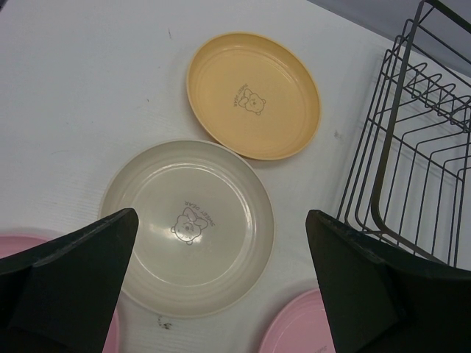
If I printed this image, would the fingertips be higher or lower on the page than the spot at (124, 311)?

higher

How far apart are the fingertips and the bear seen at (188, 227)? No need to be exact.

19 cm

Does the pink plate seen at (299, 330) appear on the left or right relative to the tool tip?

right

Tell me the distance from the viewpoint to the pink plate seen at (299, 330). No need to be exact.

34 cm

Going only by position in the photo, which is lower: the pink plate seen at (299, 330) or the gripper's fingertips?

the pink plate seen at (299, 330)

